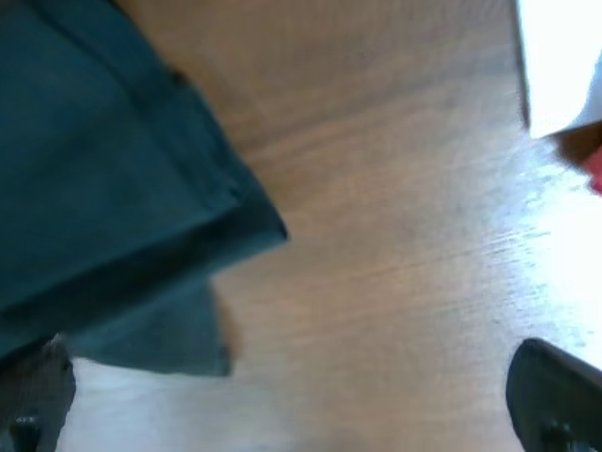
Depth-wise, along the approach, the black garment located at (x=47, y=197) lies in front of the fingers by 134 millimeters.
The left/right gap between the gripper fingers and the black garment located at (x=47, y=197) measures 119 millimeters to the left.
